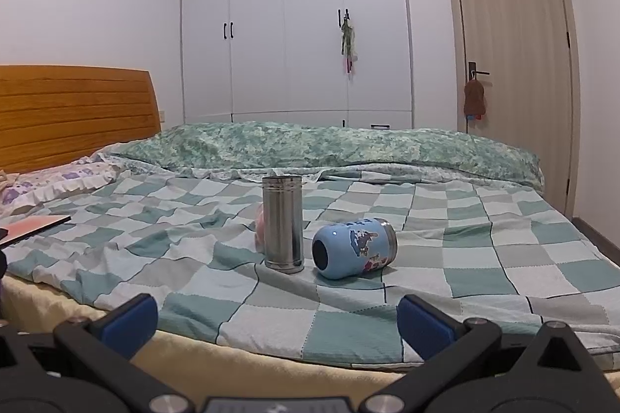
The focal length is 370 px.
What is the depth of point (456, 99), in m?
2.084
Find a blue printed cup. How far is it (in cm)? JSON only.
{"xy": [353, 247], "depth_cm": 51.3}
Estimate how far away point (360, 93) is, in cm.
228.8
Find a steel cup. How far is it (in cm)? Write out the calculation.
Pixel: (282, 222)
Endpoints: (263, 225), (302, 224)
Size in pixels = sqrt((302 - 263)**2 + (225 - 224)**2) = 39 px
True size ~ 6.1 cm
Depth = focal length * true size / size in pixels = 370 * 6.1 / 39 = 57.9 cm
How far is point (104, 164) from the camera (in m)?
1.389
